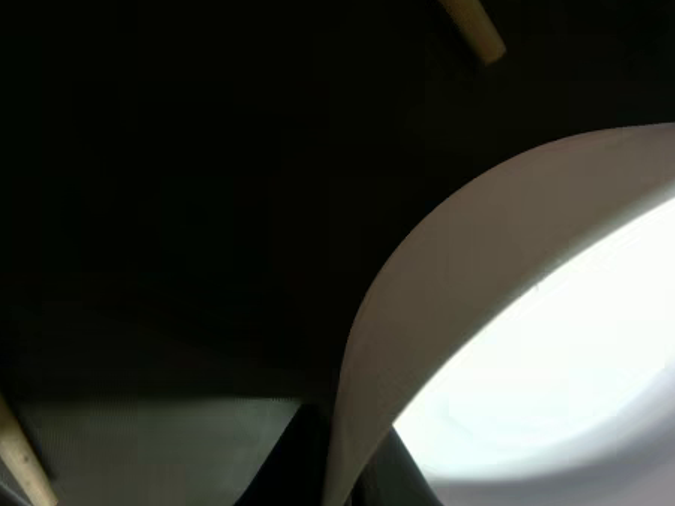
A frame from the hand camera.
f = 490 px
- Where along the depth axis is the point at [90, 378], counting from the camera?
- 93 mm.
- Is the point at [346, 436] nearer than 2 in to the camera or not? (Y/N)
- N
